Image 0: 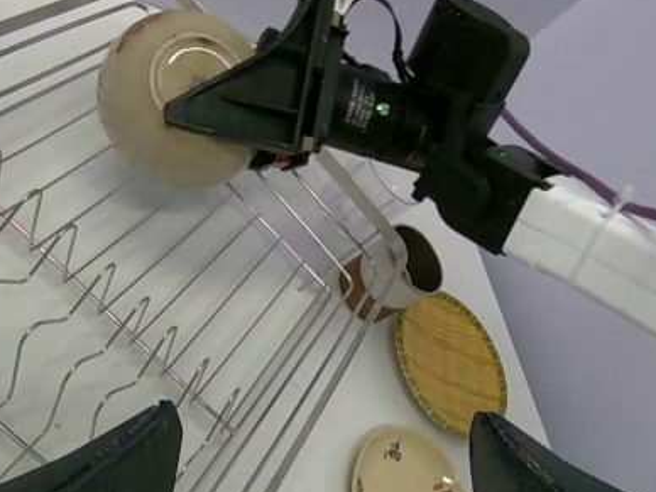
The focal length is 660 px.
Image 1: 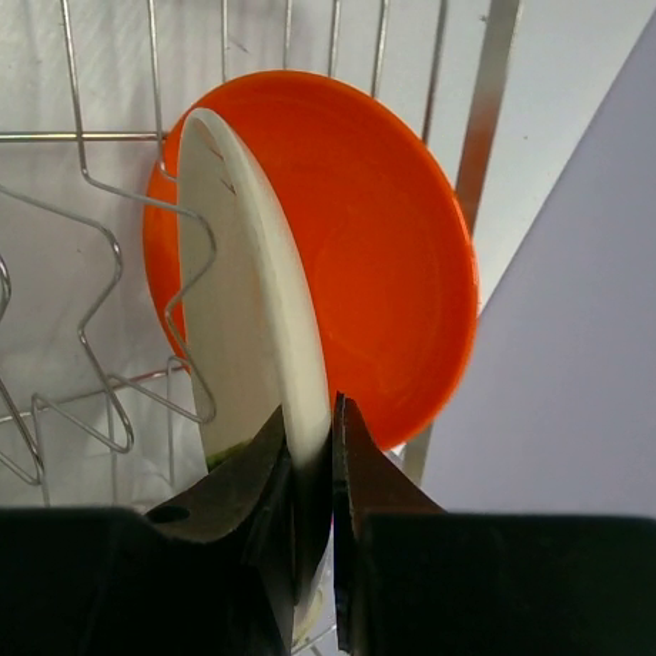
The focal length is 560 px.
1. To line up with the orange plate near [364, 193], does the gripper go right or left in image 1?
Right
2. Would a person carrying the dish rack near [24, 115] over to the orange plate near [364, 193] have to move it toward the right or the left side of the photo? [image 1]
Right
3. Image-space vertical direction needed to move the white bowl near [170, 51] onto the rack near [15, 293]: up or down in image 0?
Down
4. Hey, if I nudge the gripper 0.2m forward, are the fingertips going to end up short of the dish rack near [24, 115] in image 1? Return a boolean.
False
